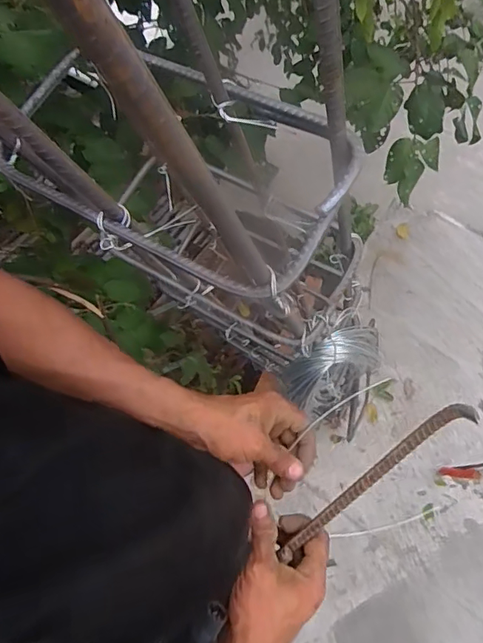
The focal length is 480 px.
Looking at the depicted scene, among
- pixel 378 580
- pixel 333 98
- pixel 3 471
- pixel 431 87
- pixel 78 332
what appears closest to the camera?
pixel 3 471

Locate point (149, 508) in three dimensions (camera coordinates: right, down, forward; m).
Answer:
(-0.062, 0.120, 0.357)

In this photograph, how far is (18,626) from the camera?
9.06 inches

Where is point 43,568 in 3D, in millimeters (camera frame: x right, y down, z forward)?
(-92, 111, 254)

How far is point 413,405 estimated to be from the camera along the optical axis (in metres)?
2.321

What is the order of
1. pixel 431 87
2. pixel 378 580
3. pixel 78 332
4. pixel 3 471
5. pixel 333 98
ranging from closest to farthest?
pixel 3 471, pixel 333 98, pixel 78 332, pixel 431 87, pixel 378 580

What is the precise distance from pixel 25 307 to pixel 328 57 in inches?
11.58

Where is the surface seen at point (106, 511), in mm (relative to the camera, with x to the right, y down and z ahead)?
(-78, 105, 309)

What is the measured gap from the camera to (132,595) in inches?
11.77

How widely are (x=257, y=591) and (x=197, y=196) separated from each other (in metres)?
0.356

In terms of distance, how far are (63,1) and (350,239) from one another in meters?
0.451

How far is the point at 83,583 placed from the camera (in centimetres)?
27.1

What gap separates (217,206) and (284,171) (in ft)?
2.632

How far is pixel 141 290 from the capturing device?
149.4cm

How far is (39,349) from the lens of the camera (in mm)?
398

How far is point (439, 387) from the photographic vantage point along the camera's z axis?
7.801ft

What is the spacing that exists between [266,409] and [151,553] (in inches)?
6.40

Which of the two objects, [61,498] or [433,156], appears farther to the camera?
[433,156]

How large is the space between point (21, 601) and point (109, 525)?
7.3 cm

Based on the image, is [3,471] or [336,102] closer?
[3,471]

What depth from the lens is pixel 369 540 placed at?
7.439ft

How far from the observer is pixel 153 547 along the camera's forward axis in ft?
1.121

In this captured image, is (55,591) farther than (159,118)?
Yes
